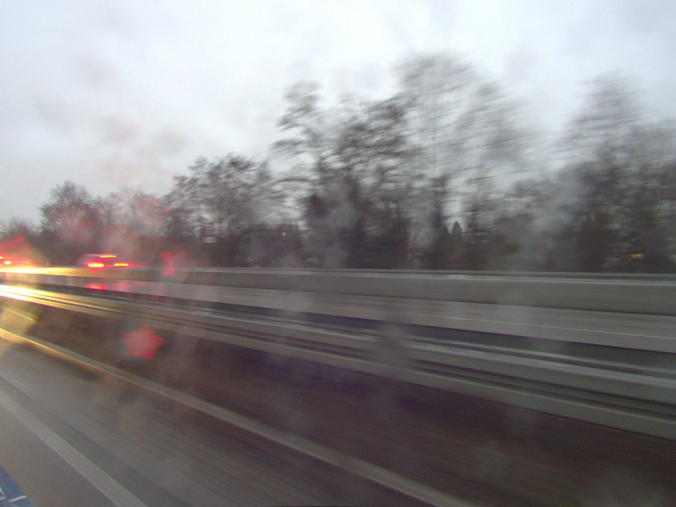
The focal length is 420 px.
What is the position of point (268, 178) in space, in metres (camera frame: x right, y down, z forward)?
(-4.90, -5.12, 29.57)

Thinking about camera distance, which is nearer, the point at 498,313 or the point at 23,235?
the point at 498,313

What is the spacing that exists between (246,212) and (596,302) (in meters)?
28.3

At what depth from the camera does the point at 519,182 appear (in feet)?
74.5

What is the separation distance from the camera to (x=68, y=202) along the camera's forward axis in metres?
59.2

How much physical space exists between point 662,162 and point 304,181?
18874mm

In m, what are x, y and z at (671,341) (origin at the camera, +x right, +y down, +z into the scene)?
(1.94, 0.50, 2.56)

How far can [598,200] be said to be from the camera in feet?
64.9

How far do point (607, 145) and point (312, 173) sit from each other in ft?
55.5

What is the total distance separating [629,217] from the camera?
54.5 ft

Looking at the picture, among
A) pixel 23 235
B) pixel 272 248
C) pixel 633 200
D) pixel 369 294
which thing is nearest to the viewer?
pixel 369 294

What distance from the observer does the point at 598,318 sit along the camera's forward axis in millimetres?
2808

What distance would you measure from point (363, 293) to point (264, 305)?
837cm

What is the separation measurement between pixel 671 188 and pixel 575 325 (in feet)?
54.2

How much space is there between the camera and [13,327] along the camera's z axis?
8.42 m

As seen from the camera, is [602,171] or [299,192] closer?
[602,171]

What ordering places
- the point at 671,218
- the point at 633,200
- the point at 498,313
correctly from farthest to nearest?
the point at 633,200, the point at 671,218, the point at 498,313

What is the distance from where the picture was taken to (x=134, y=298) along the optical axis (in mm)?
7171

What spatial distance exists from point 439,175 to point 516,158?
405 centimetres

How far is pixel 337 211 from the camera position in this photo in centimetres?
2839

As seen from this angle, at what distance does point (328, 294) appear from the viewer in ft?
13.3

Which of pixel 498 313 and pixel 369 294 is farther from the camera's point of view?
pixel 369 294

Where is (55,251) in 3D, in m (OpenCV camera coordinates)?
(-42.41, -0.26, 61.34)
